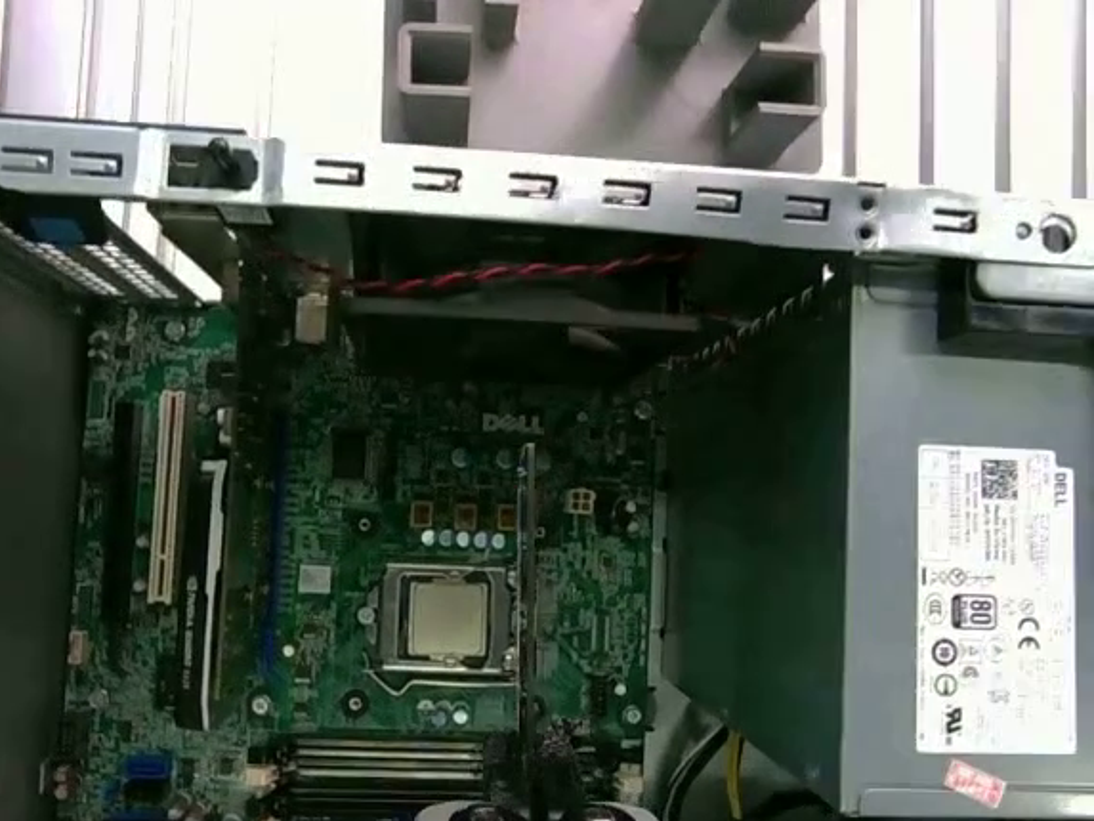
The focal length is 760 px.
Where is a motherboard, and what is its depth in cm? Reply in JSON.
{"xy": [294, 634], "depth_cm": 31.9}
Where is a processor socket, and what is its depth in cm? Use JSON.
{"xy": [441, 615], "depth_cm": 31.8}
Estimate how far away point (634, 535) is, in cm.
33.1
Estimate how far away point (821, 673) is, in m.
0.200
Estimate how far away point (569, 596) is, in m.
0.328
